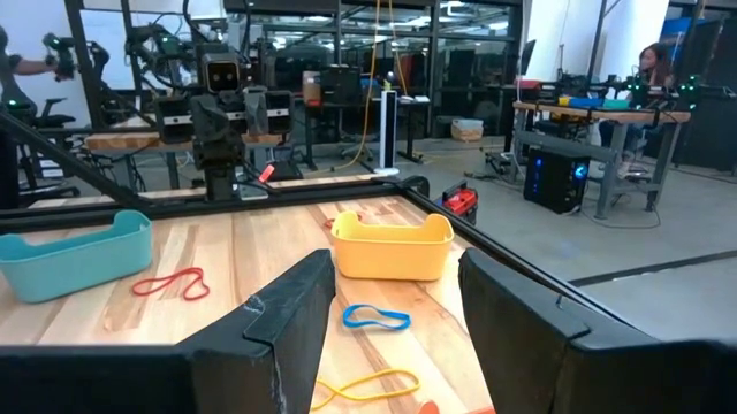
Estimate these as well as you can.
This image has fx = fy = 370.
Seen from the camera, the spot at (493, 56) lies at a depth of 5.1m.
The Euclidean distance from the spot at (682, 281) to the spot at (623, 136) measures 1.3m.
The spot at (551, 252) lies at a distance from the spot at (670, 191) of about 2.4m.
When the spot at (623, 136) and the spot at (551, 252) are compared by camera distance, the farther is the spot at (623, 136).
